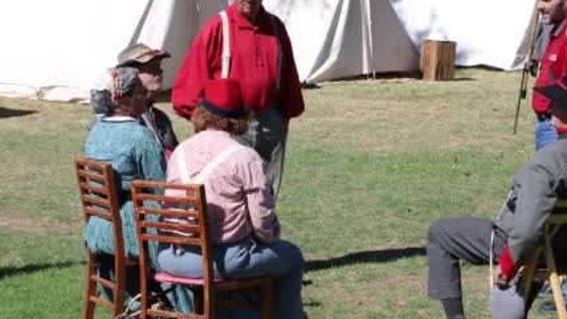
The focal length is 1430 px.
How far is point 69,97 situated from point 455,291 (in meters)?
11.6

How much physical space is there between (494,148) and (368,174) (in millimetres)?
2067

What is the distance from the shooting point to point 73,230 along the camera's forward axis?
10.1 meters

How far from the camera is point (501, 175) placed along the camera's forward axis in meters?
12.4

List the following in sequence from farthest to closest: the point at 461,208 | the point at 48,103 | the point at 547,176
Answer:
the point at 48,103, the point at 461,208, the point at 547,176

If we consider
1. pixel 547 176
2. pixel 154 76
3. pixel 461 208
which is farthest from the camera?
pixel 461 208

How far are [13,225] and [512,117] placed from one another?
25.0ft

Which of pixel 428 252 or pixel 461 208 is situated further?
pixel 461 208

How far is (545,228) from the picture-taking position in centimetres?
618

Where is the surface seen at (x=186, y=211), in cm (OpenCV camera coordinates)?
(-41, 22, 606)

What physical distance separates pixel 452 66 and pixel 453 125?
16.7 ft

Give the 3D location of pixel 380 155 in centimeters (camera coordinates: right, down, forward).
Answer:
(92, -4, 1347)

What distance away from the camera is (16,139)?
573 inches

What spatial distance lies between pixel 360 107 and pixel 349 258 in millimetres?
8159

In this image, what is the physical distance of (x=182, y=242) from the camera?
20.1 feet

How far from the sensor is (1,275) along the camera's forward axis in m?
8.67

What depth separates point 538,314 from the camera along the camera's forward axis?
754 cm

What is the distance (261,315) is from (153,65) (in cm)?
165

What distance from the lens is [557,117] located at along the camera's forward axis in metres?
6.45

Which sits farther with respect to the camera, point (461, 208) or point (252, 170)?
point (461, 208)

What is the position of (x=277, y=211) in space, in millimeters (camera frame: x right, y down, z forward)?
(-44, 385, 10666)

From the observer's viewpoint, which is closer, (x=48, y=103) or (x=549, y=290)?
(x=549, y=290)

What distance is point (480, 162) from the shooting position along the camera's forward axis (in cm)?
1306
